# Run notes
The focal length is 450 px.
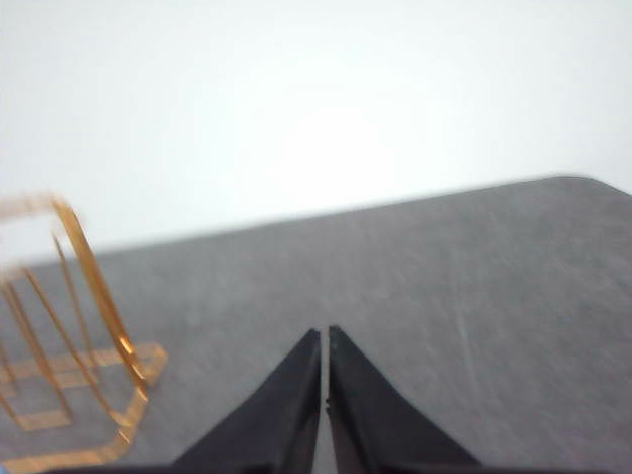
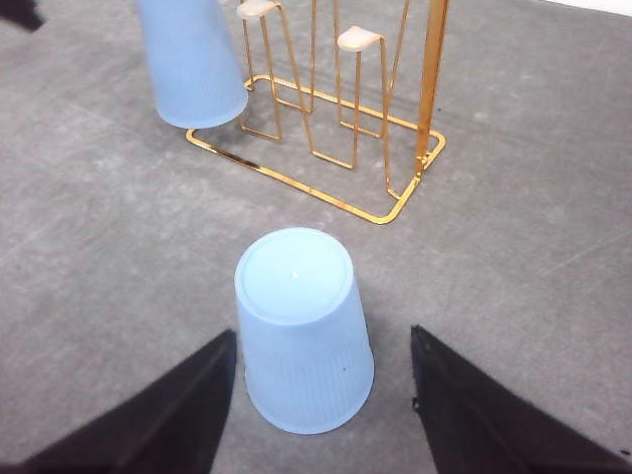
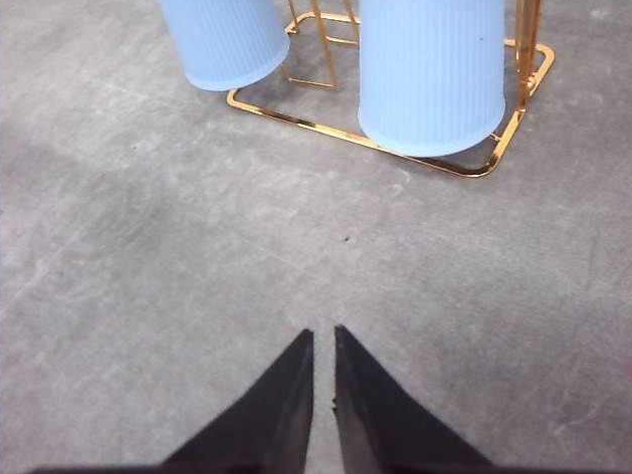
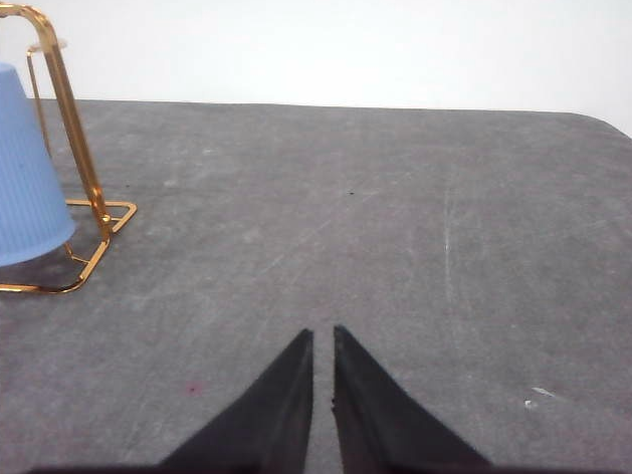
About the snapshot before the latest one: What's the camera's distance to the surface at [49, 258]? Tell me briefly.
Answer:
Close to 33.8 centimetres.
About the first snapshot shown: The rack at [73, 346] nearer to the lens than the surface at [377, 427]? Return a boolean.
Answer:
false
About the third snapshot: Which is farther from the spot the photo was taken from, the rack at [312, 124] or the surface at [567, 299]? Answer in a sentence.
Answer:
It's the rack at [312, 124].
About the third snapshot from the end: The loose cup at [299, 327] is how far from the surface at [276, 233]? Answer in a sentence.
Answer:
I'd say 5.4 centimetres.
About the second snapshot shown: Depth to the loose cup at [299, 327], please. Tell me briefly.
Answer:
Estimated at 20.3 centimetres.
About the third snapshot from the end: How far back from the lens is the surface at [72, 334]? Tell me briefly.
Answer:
32.4 centimetres or so.
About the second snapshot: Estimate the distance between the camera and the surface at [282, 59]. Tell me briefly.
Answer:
About 53.8 centimetres.
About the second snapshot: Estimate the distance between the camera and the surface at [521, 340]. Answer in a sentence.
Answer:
The depth is 30.1 centimetres.
